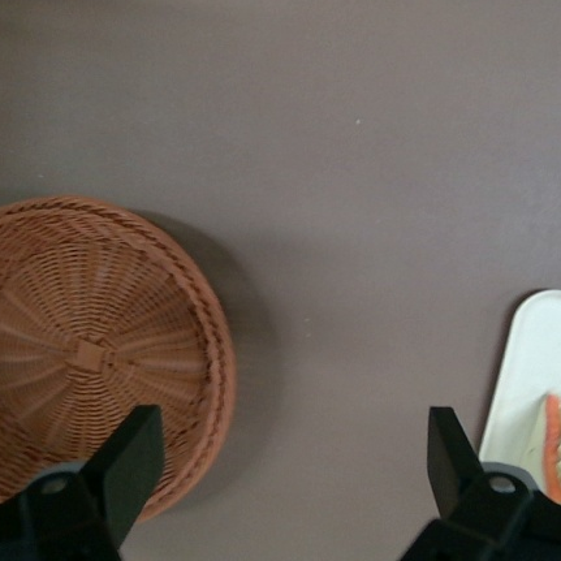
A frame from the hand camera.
Measured against the claw, the basket near x=65, y=314 lies left.
The approach depth from the fingertips to the basket near x=65, y=314 is about 29.8 cm.
